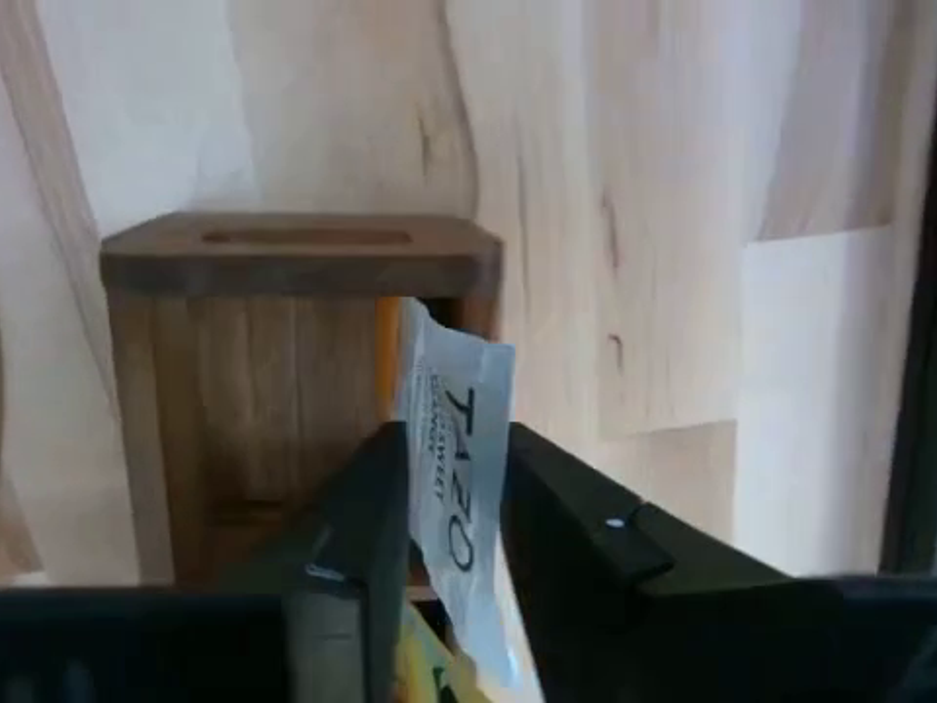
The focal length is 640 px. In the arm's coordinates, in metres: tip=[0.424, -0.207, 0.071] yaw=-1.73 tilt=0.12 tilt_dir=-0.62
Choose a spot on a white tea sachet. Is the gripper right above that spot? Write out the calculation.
White tea sachet: pixel (453, 487)
Spot straight below the gripper: (462, 458)
Gap right in the picture: about -0.003 m
Gap up in the picture: about 0.001 m
Picture right, in the arm's axes = (cos(yaw), sin(yaw)) = (cos(-1.73), sin(-1.73)) = (-0.159, -0.987)
Picture up, in the arm's axes = (-sin(yaw), cos(yaw)) = (0.987, -0.159)
Move = gap right * picture right + gap up * picture up = -0.003 * (-0.159, -0.987) + 0.001 * (0.987, -0.159) = (0.001, 0.003) m
Target = tip + move = (0.424, -0.207) + (0.001, 0.003) = (0.425, -0.204) m
Length of the move = sqrt(0.001^2 + 0.003^2) = 0.003 m
Lined up (within 0.02 m)? 0.003 < 0.02, so yes
